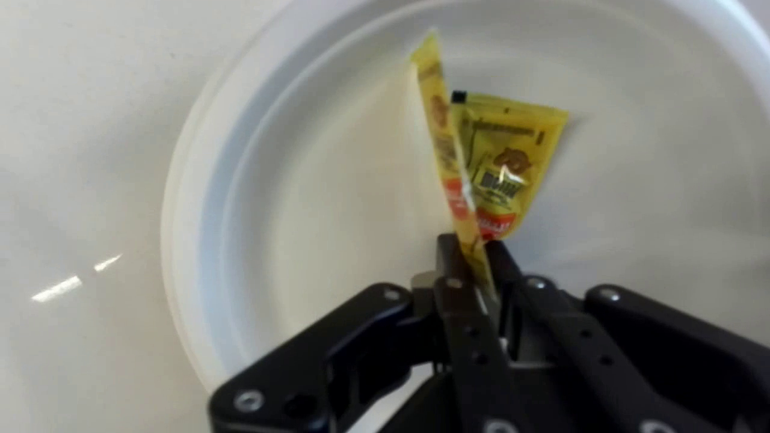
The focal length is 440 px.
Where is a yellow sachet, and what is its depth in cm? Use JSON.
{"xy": [426, 56], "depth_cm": 14.2}
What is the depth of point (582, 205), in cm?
16.5
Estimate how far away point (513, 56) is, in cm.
14.7
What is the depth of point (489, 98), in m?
0.15
